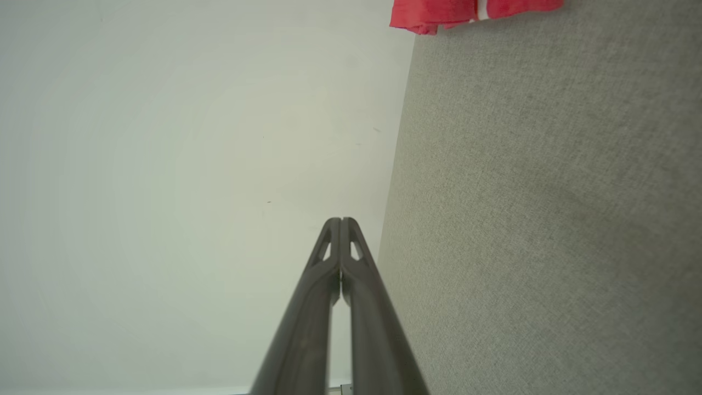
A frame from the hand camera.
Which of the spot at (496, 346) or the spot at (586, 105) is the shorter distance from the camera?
The spot at (586, 105)

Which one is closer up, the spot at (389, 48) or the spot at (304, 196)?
The spot at (389, 48)

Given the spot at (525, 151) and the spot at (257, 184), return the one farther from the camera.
The spot at (257, 184)

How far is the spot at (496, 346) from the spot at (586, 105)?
15.5 centimeters

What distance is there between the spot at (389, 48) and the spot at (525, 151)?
40.1 centimeters

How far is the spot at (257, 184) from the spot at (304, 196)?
9.8 centimeters

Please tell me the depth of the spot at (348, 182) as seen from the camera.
58.2 centimeters

